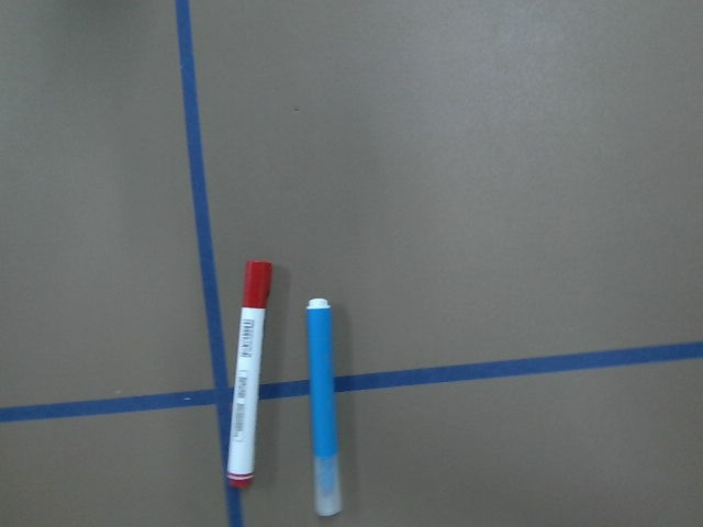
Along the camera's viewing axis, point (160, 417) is 34 cm out.
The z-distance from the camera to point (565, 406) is 31 cm.
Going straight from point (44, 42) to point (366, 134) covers 25 cm.
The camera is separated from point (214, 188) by 35 cm.
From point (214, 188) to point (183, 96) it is 7 cm.
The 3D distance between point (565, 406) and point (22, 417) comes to 37 cm.
